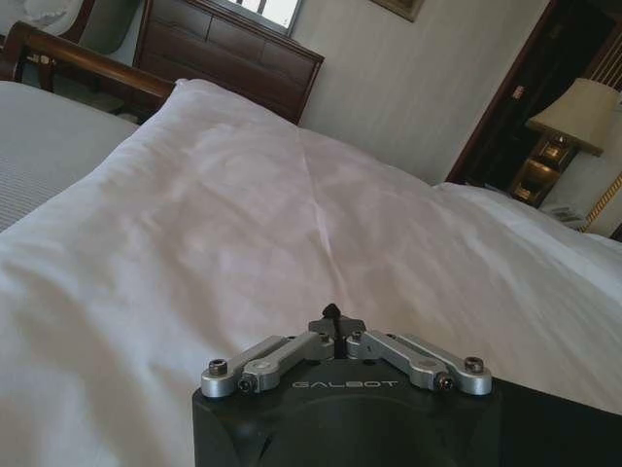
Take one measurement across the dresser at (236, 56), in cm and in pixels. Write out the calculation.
Real span ≈ 113.2 cm
Edge pixels: (143, 24), (313, 83)
Apparent span = √((313 − 143)² + (83 − 24)²) = 180 px
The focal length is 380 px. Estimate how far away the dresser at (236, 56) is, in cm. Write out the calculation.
Distance = focal length × real span / apparent span = 380 × 113.2 / 180 = 239.0 cm
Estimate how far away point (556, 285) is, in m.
0.79
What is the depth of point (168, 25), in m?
2.40
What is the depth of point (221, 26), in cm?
243.4
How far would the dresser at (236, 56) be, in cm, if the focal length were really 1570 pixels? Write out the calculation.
Distance = focal length × real span / apparent span = 1570 × 113.2 / 180 = 987.4 cm
